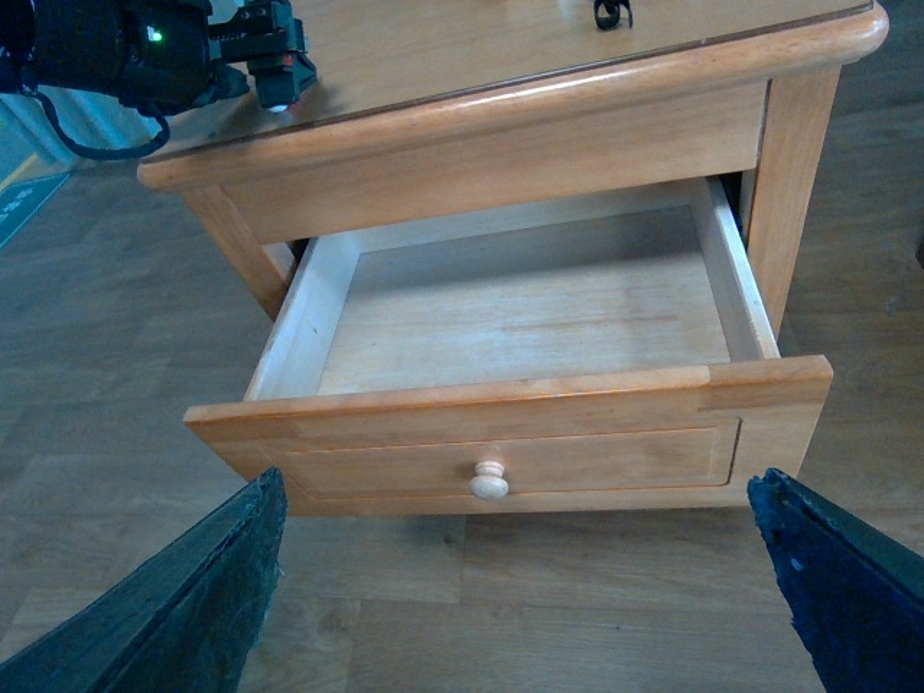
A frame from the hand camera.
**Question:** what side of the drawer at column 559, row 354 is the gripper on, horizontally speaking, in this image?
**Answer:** left

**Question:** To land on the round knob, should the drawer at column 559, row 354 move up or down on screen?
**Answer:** down

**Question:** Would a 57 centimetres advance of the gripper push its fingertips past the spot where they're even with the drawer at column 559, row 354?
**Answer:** yes

